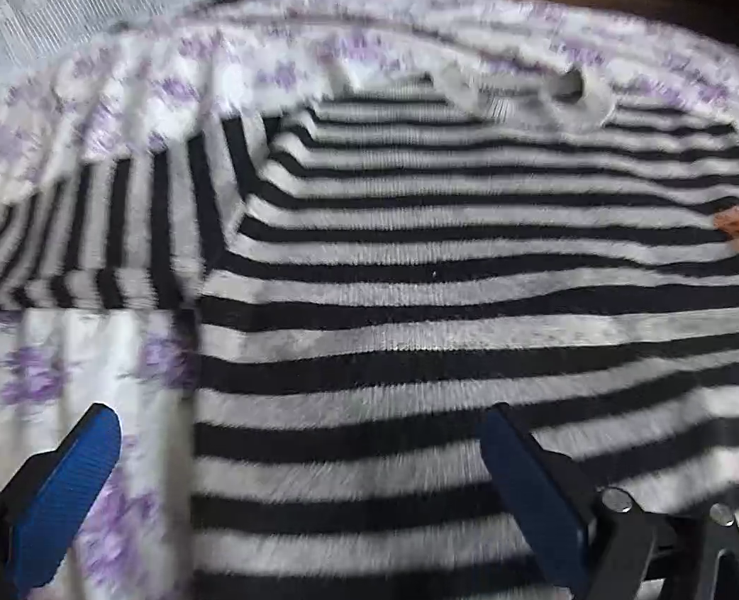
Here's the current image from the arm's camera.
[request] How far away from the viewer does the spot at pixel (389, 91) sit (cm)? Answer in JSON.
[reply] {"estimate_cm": 31.0}
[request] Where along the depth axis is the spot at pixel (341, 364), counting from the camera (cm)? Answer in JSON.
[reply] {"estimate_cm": 17.2}
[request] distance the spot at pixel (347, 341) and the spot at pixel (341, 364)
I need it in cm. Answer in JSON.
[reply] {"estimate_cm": 1.0}
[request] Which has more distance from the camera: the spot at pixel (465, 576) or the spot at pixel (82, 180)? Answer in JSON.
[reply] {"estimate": "spot at pixel (82, 180)"}
